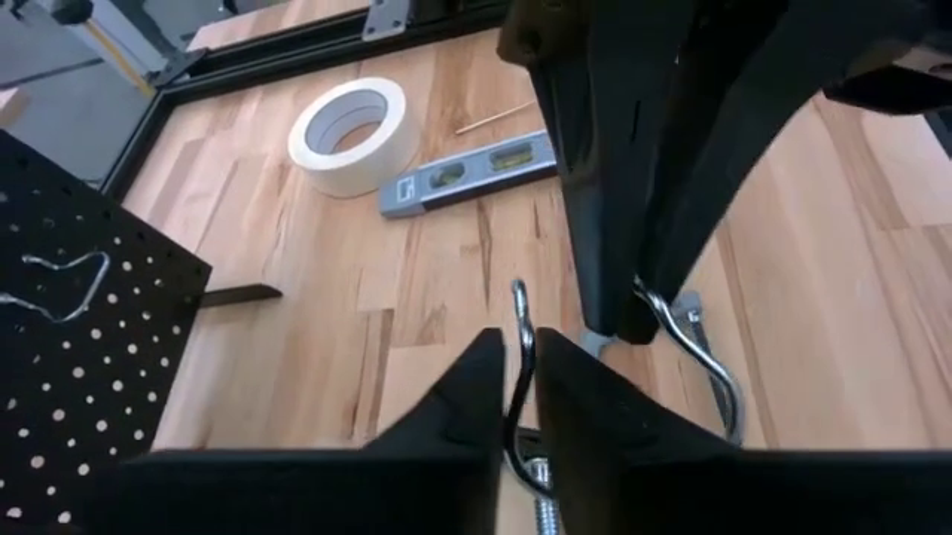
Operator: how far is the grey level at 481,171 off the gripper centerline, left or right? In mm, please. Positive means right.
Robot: -10
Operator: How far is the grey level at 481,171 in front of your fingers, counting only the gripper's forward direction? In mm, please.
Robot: 289
